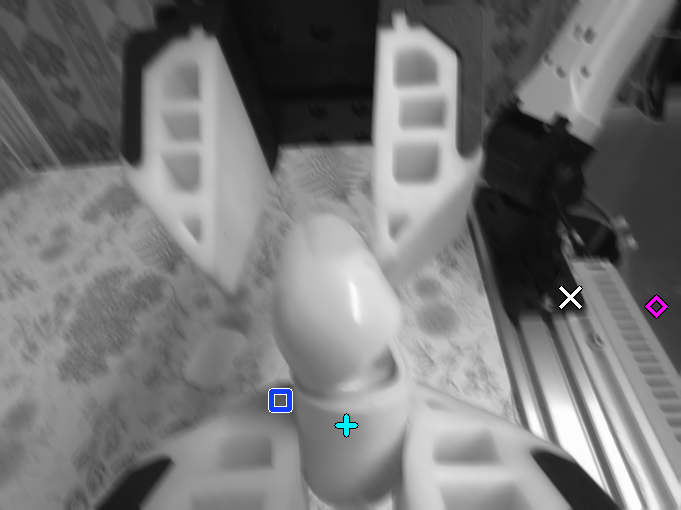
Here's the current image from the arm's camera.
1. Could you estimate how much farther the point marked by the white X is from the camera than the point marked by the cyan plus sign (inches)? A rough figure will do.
About 13 inches.
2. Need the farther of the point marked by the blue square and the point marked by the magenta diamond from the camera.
The point marked by the magenta diamond.
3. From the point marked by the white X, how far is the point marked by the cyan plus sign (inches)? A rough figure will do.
About 15 inches.
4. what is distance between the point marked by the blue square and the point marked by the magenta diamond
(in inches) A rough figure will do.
About 17 inches.
